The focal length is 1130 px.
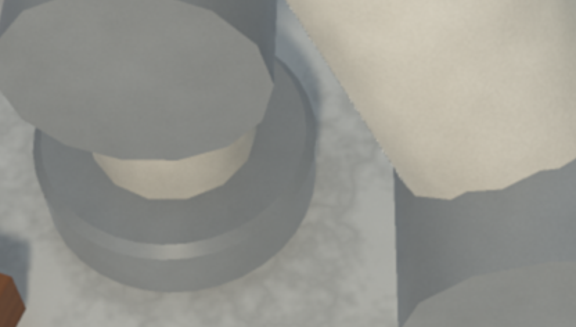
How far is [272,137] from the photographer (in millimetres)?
446

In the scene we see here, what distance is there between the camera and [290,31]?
521mm

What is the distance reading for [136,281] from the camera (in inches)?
17.31

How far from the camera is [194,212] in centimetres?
42.7

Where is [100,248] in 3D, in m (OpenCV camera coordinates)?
(-0.071, 0.032, 0.427)

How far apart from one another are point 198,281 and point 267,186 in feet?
0.15

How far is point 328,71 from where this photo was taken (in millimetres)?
508

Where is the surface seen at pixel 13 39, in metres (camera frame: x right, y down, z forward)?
(-0.081, -0.037, 0.331)

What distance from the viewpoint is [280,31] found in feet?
1.71

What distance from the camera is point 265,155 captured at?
44.1 centimetres

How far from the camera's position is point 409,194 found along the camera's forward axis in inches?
12.63

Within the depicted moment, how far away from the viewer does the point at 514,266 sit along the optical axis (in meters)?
0.28

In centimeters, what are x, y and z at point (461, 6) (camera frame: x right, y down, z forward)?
(3.9, -3.6, 26.0)
